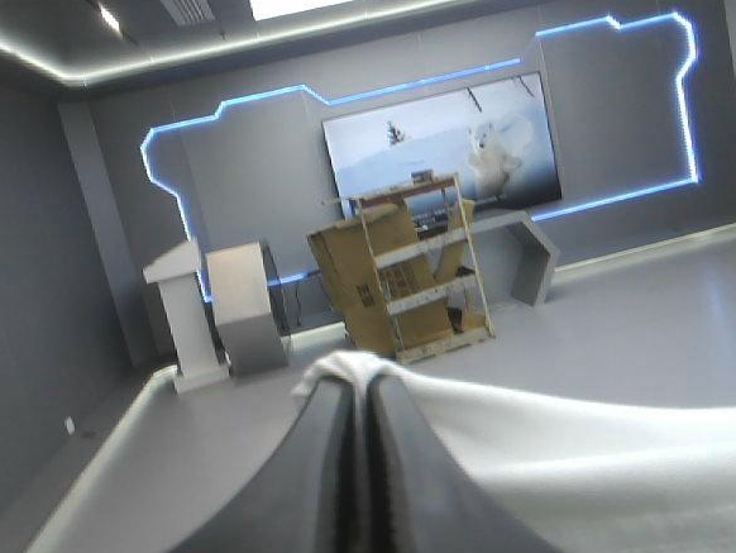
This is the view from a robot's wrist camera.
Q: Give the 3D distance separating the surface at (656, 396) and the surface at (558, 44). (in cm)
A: About 395.0cm
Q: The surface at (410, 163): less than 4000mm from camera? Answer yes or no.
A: No
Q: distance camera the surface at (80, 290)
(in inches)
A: About 207.8in
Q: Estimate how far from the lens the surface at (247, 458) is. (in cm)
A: About 366.4cm
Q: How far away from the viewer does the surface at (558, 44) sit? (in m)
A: About 5.940m
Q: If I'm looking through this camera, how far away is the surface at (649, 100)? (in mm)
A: About 6046mm
